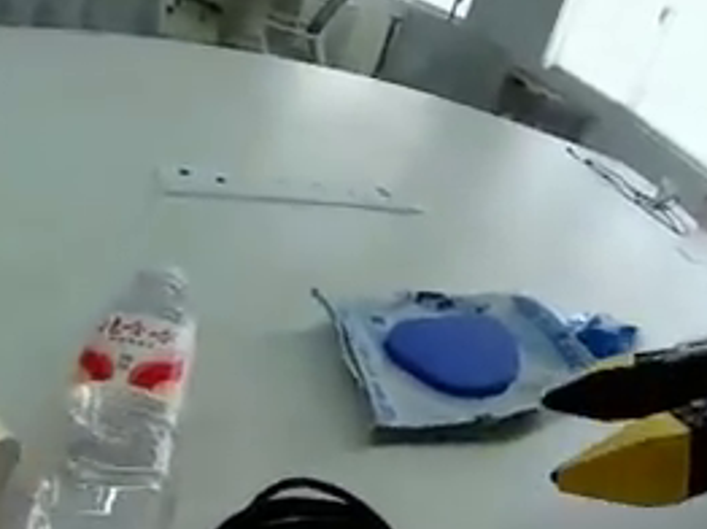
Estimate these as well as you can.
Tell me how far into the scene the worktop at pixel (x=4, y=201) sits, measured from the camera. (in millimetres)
In this image, the depth of the worktop at pixel (x=4, y=201) is roughly 368 millimeters.
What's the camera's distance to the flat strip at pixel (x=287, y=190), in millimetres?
The distance between the lens and the flat strip at pixel (x=287, y=190) is 550 millimeters.
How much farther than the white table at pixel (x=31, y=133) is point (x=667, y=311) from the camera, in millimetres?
How much farther point (x=667, y=311) is than the white table at pixel (x=31, y=133) from the camera: 283 millimeters.
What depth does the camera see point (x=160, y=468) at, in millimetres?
Measured from the camera, point (x=160, y=468) is 194 millimeters away.
